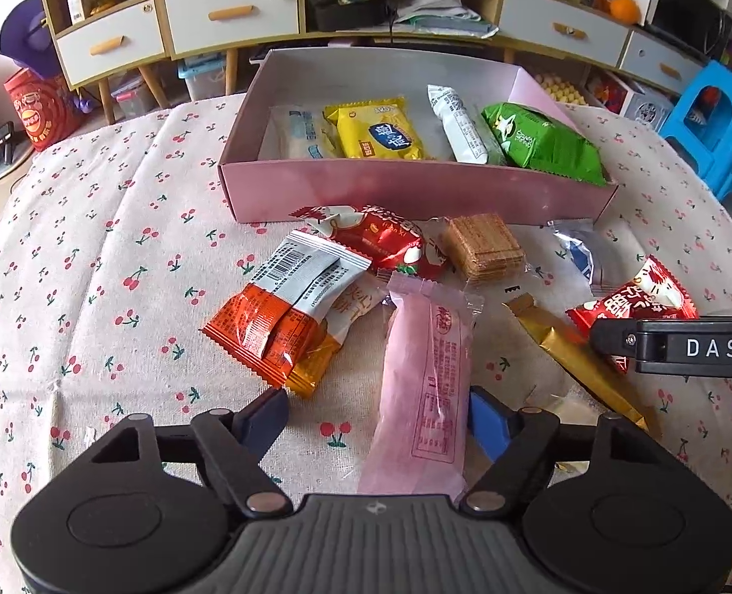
<question>Depth comparison between point (201,261) and point (153,176): which is farther?</question>
<answer>point (153,176)</answer>
<question>How much more distant than point (271,406) is point (326,439) in m? Number only.</question>
<answer>0.021</answer>
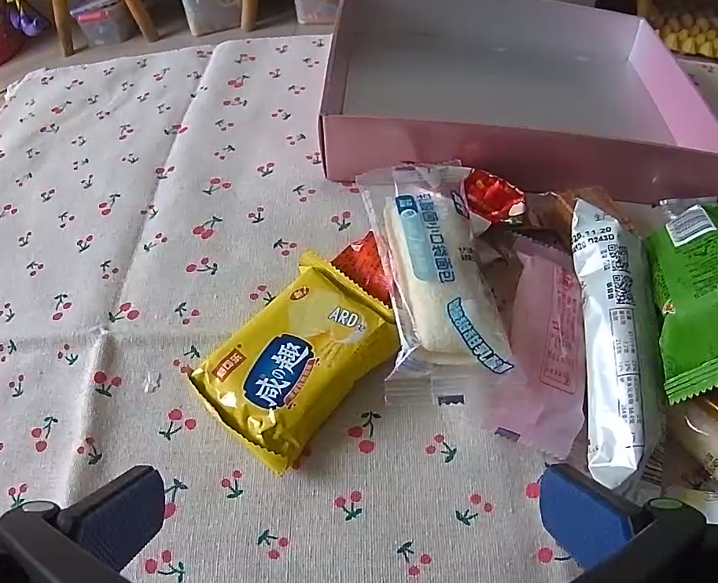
<question>Depth comparison between point (86,42) and point (560,409): which is farther?</question>
<answer>point (86,42)</answer>
<question>How much more distant than point (648,302) is point (140,49) in m? Number only.</question>
<answer>0.896</answer>
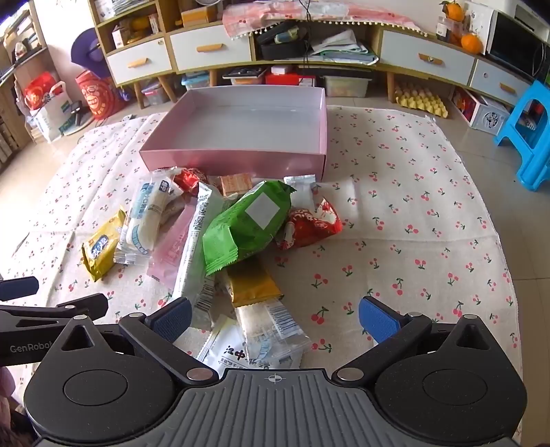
<question>Depth comparison between point (377,237) and point (346,55): which is farther?</question>
<answer>point (346,55)</answer>
<question>How much more distant than point (421,321) is point (291,263) in m? Number only.</question>
<answer>0.166</answer>
